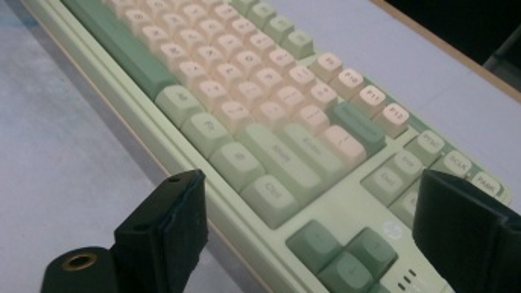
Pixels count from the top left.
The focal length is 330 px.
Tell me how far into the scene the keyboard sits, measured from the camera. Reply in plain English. Roughly 183mm from the viewpoint.
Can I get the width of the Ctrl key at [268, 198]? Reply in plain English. My estimate is 22mm.
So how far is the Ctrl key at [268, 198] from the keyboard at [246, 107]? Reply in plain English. Estimated: 63mm.
